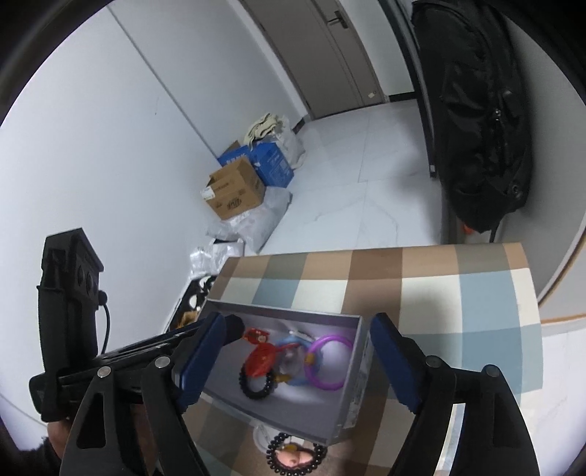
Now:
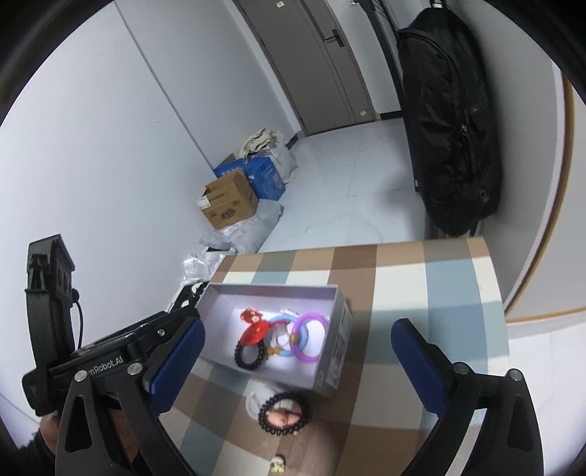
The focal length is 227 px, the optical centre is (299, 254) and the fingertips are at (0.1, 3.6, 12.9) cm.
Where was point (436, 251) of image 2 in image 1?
[471, 260]
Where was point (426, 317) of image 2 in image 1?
[460, 343]
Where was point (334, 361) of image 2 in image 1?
[354, 402]
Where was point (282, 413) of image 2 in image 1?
[293, 451]
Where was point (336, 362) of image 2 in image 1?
[356, 402]
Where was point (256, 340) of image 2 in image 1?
[262, 369]
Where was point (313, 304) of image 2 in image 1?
[329, 327]
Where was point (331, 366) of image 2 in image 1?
[350, 409]
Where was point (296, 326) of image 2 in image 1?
[310, 350]
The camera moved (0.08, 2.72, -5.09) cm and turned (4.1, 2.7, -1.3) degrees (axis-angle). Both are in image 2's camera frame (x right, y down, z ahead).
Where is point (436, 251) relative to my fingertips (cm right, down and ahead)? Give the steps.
Match in image 1: (471, 260)
Lens distortion: large, but it has little effect on this depth
With the camera's turn undone = (471, 260) rotated by (-4.1, -2.7, 1.3) degrees = (455, 280)
Parallax in y = 280 − 251 = 29 px
Pixels from centre = 280 − 254 = 26 px
Depth = (focal length × move down − pixels from centre × move ahead) / parallax = (227 × 2.72 − 26 × (-5.09)) / 29 = (617.44 − (-132.34)) / 29 = 749.78 / 29 = 25.9 cm
Right of the camera ≈ 18.1 cm
Down from the camera ≈ -0.4 cm
From the fingertips = (right, down, depth) − fingertips = (18.1, -0.4, 25.9) − (0.1, 3.6, 12.9) = (18.0, -4.0, 13.0) cm
Between the fingers? no
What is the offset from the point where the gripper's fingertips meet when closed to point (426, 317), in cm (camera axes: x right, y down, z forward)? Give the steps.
Match in image 1: (460, 343)
Lens distortion: too large to triangulate
Depth by eye ≈ 20.1 cm
Right of the camera ≈ 13.2 cm
Down from the camera ≈ 6.5 cm
From the fingertips = (right, down, depth) − fingertips = (13.2, 6.5, 20.1) − (0.1, 3.6, 12.9) = (13.1, 2.9, 7.2) cm
Between the fingers? no
